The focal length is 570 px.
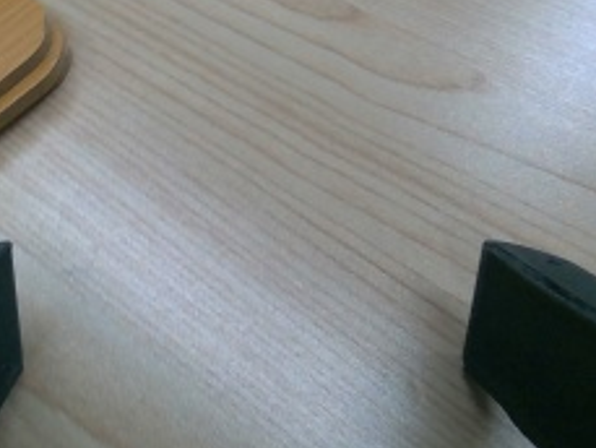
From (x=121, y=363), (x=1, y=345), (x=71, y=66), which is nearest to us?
(x=1, y=345)

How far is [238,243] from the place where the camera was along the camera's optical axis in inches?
4.34

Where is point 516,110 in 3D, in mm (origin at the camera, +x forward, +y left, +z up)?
(136, -47, 25)

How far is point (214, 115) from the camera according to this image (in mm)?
124

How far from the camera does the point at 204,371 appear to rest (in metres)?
0.10

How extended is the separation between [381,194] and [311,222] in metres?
0.02

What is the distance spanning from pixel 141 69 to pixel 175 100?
0.040ft

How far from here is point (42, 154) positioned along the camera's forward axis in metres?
0.11

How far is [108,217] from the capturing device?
108mm

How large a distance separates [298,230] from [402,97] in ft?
0.14

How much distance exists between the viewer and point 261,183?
0.12 metres

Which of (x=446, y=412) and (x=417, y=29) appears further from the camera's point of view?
(x=417, y=29)

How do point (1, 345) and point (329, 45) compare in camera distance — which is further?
point (329, 45)

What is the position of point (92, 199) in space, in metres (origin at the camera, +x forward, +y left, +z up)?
(0.110, 0.042, 0.005)

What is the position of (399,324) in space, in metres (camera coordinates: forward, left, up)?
(0.108, -0.018, -0.018)

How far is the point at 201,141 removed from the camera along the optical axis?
0.393 feet

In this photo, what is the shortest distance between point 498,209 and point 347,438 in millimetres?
56

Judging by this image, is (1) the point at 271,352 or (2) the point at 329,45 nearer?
(1) the point at 271,352

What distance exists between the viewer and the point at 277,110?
12.6 cm

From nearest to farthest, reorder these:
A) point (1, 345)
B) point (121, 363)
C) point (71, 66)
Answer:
point (1, 345) → point (121, 363) → point (71, 66)

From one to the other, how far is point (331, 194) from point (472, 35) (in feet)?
0.19

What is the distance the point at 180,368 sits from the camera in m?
0.10

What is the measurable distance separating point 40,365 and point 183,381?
2.6cm
